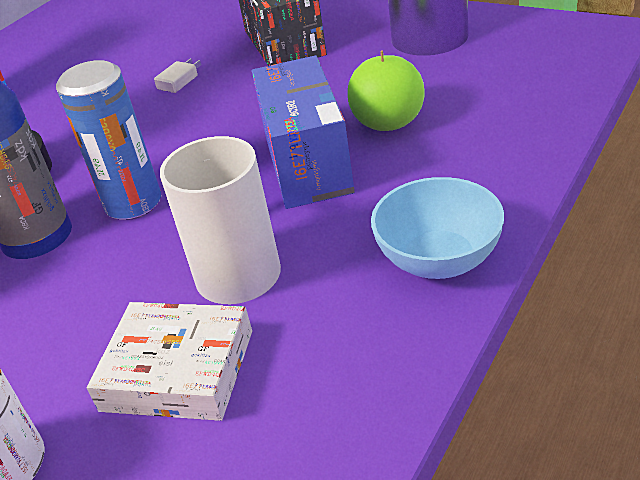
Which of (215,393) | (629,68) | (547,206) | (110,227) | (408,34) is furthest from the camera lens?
(408,34)

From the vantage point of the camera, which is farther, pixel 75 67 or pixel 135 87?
pixel 135 87

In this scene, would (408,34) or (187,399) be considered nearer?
(187,399)

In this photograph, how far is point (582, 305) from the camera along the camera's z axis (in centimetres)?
183.4

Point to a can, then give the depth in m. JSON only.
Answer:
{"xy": [109, 138], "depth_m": 0.661}

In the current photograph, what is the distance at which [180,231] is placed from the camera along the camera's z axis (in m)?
0.588

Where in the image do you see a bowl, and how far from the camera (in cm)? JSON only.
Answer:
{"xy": [438, 226], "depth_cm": 64.3}

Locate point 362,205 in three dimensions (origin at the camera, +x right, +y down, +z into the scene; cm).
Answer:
(3.6, -2.9, 68.8)

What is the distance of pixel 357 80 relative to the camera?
73.8 centimetres

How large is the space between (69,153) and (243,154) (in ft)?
0.986

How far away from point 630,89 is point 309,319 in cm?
43.3

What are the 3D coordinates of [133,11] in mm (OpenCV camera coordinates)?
(-250, -306, 1079)

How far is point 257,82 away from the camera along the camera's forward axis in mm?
723

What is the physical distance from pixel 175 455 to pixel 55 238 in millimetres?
267

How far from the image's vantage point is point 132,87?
2.993 ft

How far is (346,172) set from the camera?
0.686 meters

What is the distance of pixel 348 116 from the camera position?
80.1 cm

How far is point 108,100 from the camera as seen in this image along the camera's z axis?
0.644m

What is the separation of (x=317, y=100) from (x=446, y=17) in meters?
0.242
